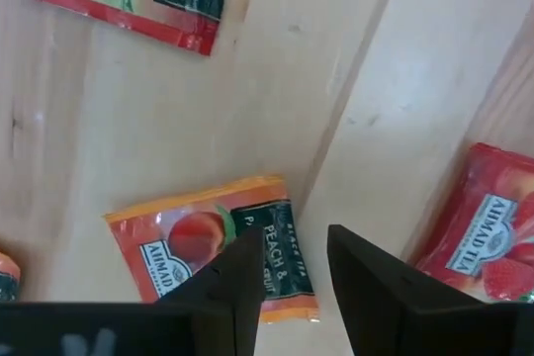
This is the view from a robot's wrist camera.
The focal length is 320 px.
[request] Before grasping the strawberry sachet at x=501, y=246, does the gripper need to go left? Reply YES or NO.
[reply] NO
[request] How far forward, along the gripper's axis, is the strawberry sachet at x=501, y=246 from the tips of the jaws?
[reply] 6 millimeters
